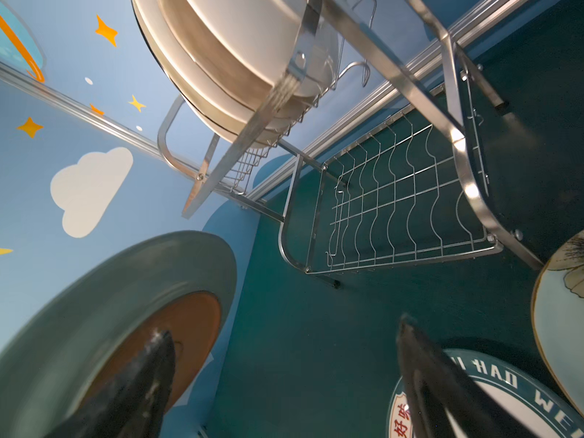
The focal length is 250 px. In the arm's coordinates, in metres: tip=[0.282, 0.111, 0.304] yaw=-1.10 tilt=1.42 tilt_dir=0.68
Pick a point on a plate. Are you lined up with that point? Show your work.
Plate: pixel (537, 406)
Where the gripper would land if it went straight down: (566, 437)
Error right in the image ≈ -0.005 m
Error up in the image ≈ 0.019 m
Image right, in the arm's axes = (cos(yaw), sin(yaw)) = (cos(-1.10), sin(-1.10)) = (0.454, -0.891)
Image up, in the arm's axes = (-sin(yaw), cos(yaw)) = (0.891, 0.454)
Move = error right * image right + error up * image up = -0.005 * (0.454, -0.891) + 0.019 * (0.891, 0.454) = (0.015, 0.013) m
New position = tip + move = (0.282, 0.111) + (0.015, 0.013) = (0.297, 0.124) m
Length of the move = sqrt(0.015^2 + 0.013^2) = 0.01985 m
Lined up (within 0.02 m)? 0.01985 < 0.02, so yes
